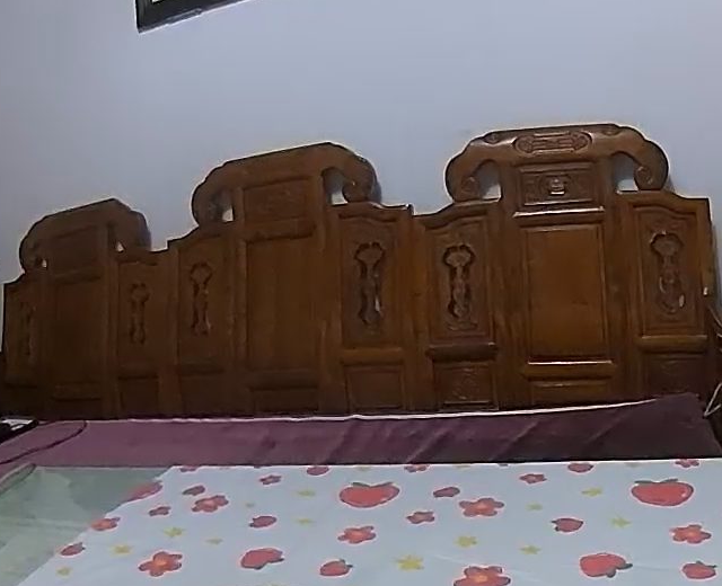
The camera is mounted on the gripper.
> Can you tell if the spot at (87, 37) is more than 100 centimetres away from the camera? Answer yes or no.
Yes
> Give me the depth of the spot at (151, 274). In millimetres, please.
Roughly 1934 millimetres
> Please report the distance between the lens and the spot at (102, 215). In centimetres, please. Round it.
Roughly 200 centimetres
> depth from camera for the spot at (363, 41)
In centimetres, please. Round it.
Roughly 172 centimetres
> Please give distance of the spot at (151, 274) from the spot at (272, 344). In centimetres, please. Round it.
Roughly 45 centimetres
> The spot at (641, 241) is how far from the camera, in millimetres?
Roughly 1496 millimetres
